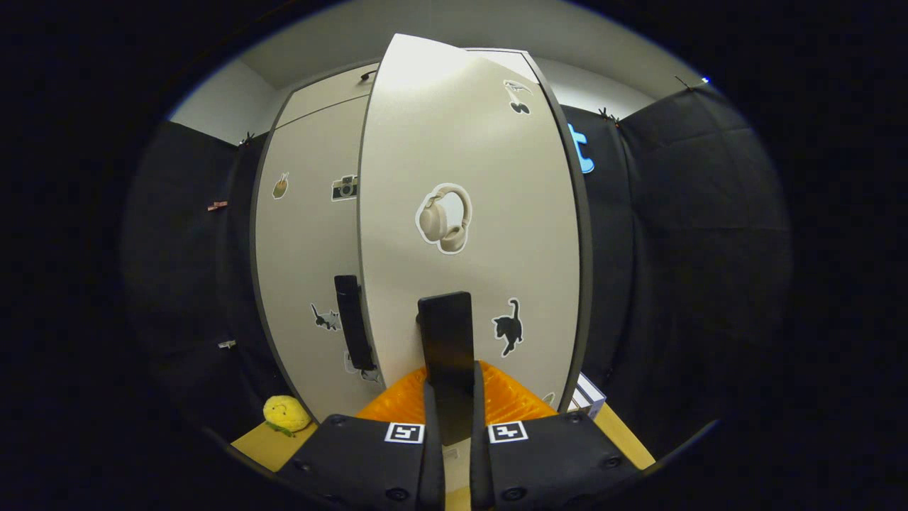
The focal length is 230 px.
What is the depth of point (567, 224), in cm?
16.4
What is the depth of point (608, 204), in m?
0.70
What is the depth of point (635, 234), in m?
0.69
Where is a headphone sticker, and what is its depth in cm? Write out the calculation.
Pixel: (443, 235)
Opposite edges: (415, 212), (469, 222)
Apparent size = sqrt((469 - 415)^2 + (222 - 212)^2) = 55 px
True size: about 3.3 cm
Distance = focal length * true size / apparent size = 230 * 3.3 / 55 = 13.8 cm
